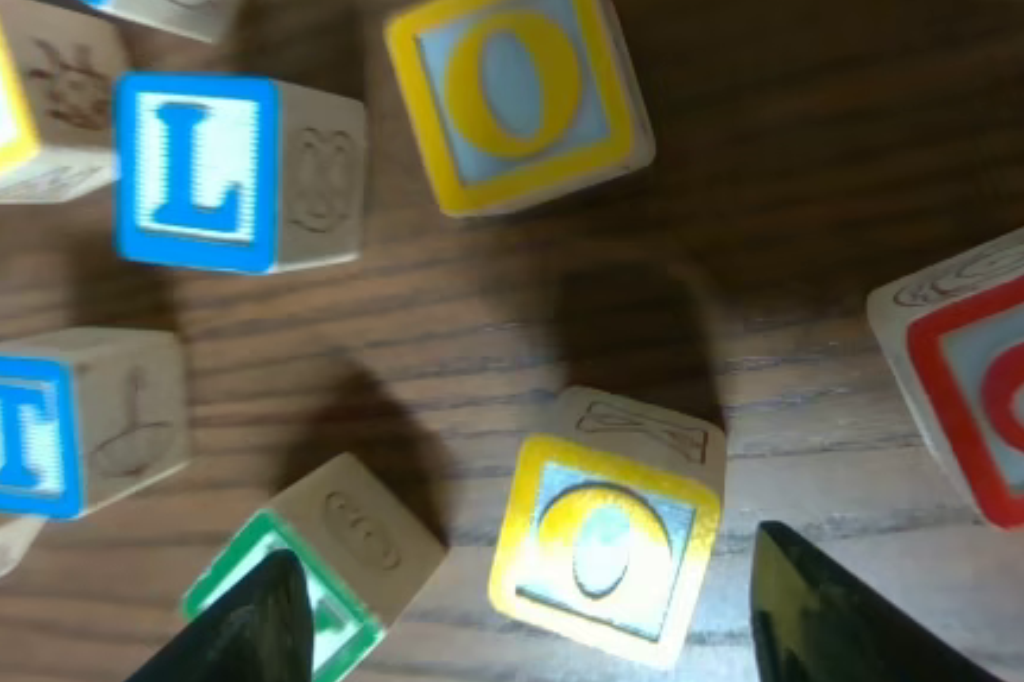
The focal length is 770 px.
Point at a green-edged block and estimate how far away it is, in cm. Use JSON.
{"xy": [350, 633], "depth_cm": 12.7}
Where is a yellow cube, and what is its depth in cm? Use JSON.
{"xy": [507, 53], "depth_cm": 10.5}
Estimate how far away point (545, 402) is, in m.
0.14
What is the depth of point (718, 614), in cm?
14.0
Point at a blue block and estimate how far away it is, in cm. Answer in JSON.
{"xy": [196, 122], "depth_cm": 12.0}
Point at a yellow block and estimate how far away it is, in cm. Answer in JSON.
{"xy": [614, 519], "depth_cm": 11.1}
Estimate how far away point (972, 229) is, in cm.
11.9
